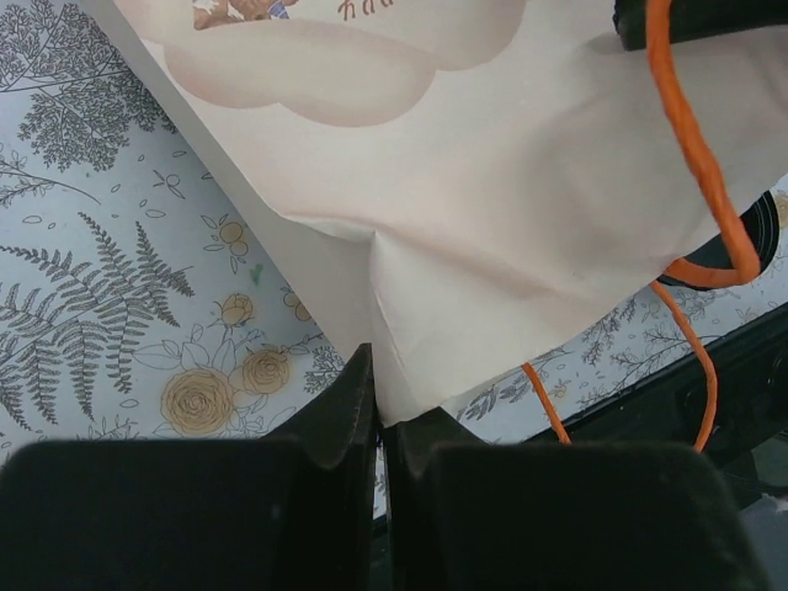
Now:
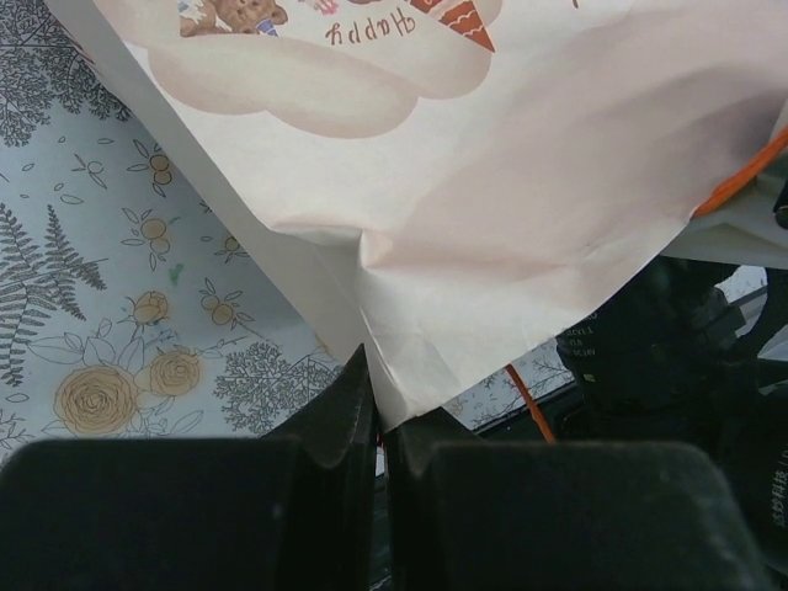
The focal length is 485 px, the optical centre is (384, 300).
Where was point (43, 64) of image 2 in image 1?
[118, 90]
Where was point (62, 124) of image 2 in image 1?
[140, 144]
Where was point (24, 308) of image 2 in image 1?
[125, 320]
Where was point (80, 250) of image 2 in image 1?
[168, 261]
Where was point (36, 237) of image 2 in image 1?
[129, 252]
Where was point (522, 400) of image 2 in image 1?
[633, 377]
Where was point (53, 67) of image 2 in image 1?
[127, 90]
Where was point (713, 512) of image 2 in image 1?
on the gripper
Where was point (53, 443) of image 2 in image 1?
on the gripper
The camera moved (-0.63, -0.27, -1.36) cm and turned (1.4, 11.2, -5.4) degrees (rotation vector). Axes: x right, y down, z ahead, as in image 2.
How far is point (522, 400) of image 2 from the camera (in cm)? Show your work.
Match in image 1: (633, 377)
Lens distortion: small
Without the rotation = (633, 377) rotated by (-1.4, -11.2, 5.4) degrees = (516, 400)
Shift in x = 516 − 522 = -6 px, too small to triangulate
Estimated depth ≈ 38.7 cm
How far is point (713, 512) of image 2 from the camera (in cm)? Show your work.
Match in image 1: it moves with the camera, so can't triangulate
Estimated depth ≈ 3.1 cm
